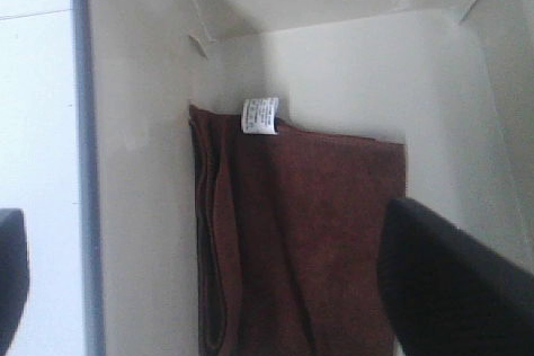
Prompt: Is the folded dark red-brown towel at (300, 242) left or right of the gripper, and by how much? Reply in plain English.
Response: Roughly 0.072 m to the right for the folded dark red-brown towel at (300, 242).

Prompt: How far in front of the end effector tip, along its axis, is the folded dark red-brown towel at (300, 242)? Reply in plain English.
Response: The folded dark red-brown towel at (300, 242): 0.216 m.

